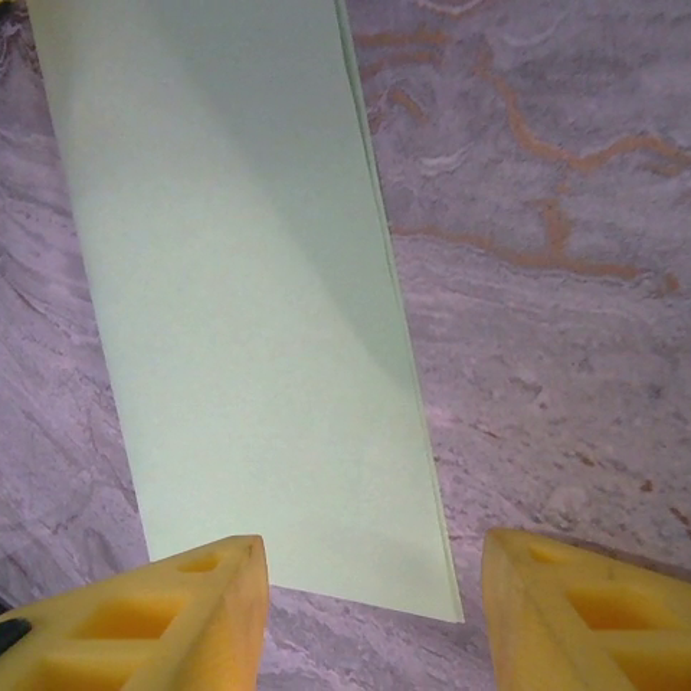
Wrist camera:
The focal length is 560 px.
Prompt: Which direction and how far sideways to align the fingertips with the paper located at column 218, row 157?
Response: 3.3cm left

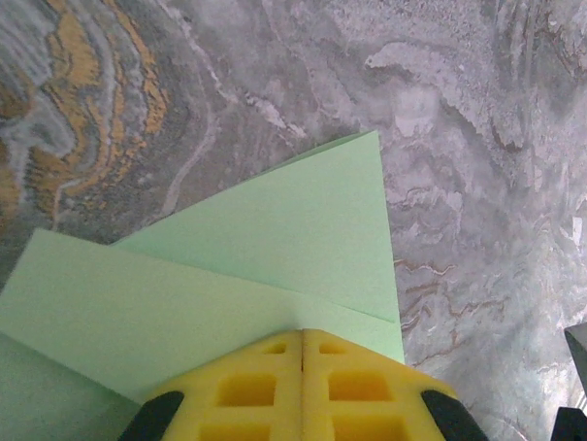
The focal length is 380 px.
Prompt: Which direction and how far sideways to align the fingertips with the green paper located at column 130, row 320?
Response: 2.7cm left

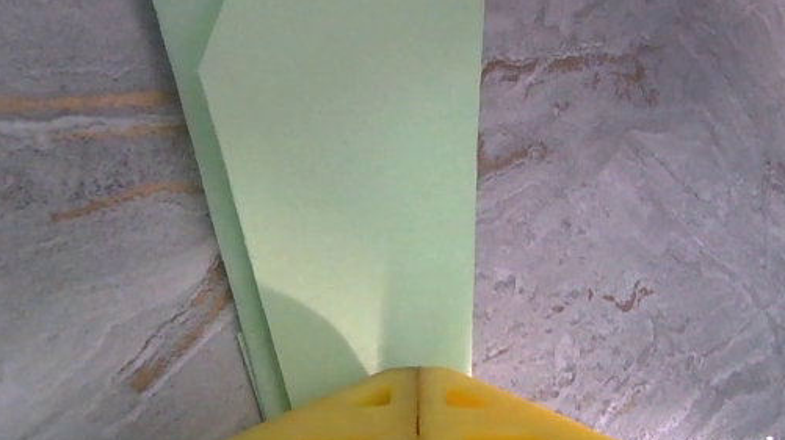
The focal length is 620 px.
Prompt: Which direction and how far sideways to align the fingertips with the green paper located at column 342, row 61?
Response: 1.1cm left

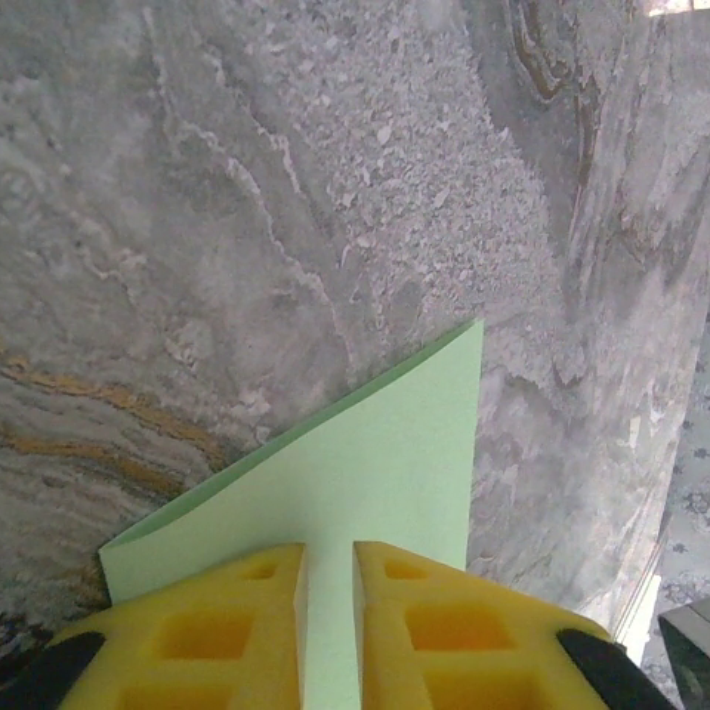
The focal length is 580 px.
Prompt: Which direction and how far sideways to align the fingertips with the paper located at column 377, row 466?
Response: 1.0cm right

